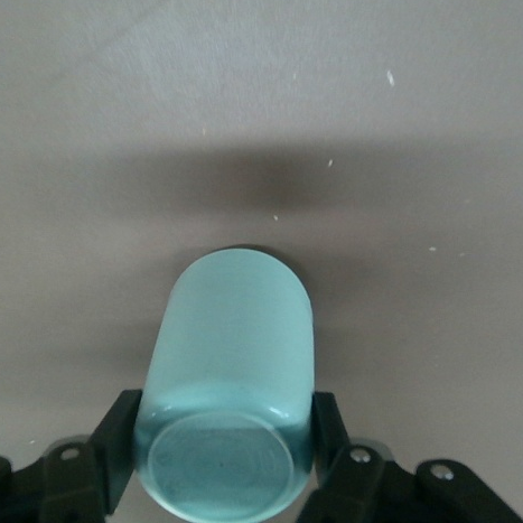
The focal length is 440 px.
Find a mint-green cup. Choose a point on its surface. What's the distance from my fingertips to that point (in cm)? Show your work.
Where the fingertips would meet: pixel (230, 413), depth: about 16.4 cm
Mint-green cup: pixel (223, 430), depth: about 12.5 cm
Forward = object depth - fingertip depth = 12.5 - 16.4 = -3.9 cm
Right of the fingertips: about 0.0 cm
Down from the fingertips: about -0.9 cm
Straight-line distance = sqrt(forward^2 + right^2 + down^2) = sqrt((-3.9)^2 + 0.0^2 + (-0.9)^2) = 4.0 cm
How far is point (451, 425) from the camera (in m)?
0.238
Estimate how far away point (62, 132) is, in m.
0.192
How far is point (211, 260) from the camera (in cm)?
19.6
